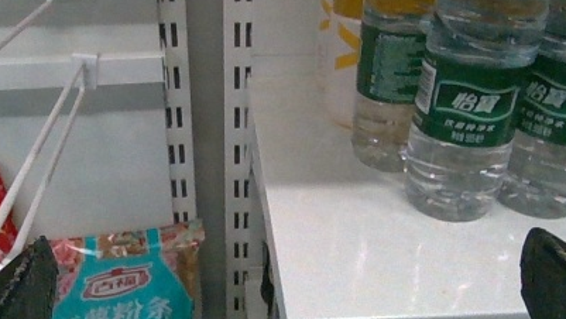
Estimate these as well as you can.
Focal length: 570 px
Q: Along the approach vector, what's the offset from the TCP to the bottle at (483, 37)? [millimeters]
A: 236 millimeters
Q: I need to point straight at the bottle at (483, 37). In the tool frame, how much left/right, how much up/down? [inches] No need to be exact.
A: right: 5 inches / down: 2 inches
